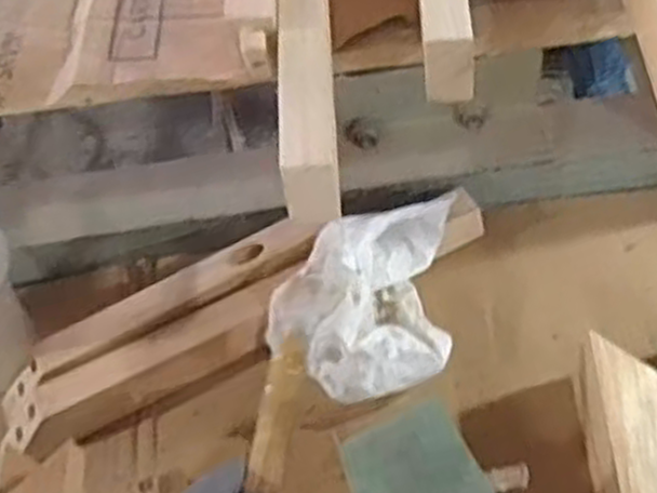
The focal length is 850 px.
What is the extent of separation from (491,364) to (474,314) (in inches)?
2.00

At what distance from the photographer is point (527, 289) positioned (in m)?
0.759

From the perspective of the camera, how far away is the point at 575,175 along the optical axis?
2.579 ft

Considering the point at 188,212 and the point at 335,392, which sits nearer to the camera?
the point at 335,392

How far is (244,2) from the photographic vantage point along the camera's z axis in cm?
52.3

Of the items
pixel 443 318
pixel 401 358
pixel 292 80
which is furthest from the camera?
pixel 443 318

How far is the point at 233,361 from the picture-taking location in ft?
2.380

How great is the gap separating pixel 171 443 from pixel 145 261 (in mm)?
182

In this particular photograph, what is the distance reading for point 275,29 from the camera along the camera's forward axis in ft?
1.706

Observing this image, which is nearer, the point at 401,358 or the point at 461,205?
the point at 401,358

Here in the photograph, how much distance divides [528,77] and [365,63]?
0.810 feet

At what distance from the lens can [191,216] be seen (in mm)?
813

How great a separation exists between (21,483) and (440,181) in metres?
0.433

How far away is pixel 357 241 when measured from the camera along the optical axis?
708mm

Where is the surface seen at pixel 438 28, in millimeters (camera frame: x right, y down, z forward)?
(68, -133, 514)

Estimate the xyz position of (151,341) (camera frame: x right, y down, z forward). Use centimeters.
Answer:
(-14.5, 7.8, 72.6)

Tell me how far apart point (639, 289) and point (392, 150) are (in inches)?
10.25

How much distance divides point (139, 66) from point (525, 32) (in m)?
0.270

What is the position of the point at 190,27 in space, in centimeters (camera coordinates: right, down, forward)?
(-9.5, -15.3, 60.4)

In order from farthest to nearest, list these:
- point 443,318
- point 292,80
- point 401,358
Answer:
point 443,318 > point 401,358 > point 292,80

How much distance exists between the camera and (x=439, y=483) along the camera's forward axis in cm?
48.3

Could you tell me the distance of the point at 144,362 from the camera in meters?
0.717

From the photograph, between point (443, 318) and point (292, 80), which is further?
point (443, 318)
